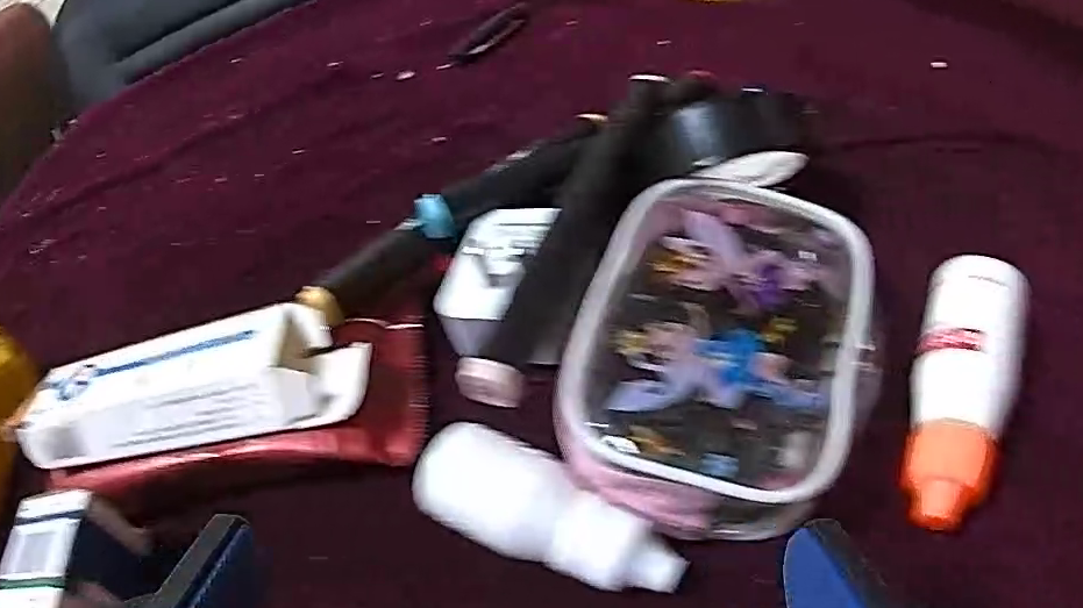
Operator: how far is it the small white bottle located at 535,507 to the orange cap located at 952,458
I need it in millimetres.
Robot: ~98 mm
Operator: width of the small white bottle located at 535,507 in millimetres?
Robot: ~23 mm
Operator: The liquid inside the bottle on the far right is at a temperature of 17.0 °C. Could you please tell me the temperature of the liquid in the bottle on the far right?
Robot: 17.0 °C
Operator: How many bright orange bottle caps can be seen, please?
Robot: There is one bright orange bottle cap.
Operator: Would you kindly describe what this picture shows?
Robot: A slightly blurred view of a dark maroon cloth with bottles, small boxes, dark tube-like items and a clear-lidded container on it, with blue gripper tips at the bottom edge.
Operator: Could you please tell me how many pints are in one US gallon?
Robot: There are 8 US pints in one US gallon.
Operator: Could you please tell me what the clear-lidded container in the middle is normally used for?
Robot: Storing small items
